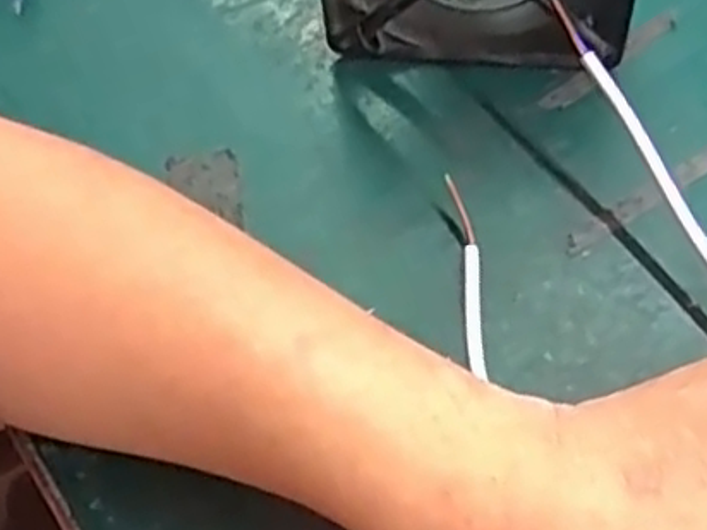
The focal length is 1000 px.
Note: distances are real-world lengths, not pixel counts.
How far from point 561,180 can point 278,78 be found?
12.6 centimetres

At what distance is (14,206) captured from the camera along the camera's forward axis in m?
0.284

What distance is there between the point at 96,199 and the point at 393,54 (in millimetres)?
170

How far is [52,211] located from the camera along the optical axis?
0.931ft

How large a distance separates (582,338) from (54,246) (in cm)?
17.7

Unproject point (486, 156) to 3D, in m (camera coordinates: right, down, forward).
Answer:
(0.052, -0.042, 0.390)

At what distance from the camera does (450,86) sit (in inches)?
16.41

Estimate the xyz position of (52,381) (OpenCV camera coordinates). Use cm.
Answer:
(-8.2, 3.2, 27.9)

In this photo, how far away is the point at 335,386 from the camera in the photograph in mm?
257

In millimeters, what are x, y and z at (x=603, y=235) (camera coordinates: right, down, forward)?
(93, -11, 369)

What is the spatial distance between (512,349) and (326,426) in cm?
11.6

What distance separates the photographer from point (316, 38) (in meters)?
0.430

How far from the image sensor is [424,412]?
25.4 centimetres

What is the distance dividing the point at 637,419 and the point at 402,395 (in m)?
0.063

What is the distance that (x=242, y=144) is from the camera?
0.406 meters

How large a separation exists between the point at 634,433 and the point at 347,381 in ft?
0.248

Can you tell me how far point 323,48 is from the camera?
0.427 m

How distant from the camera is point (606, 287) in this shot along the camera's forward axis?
358 mm
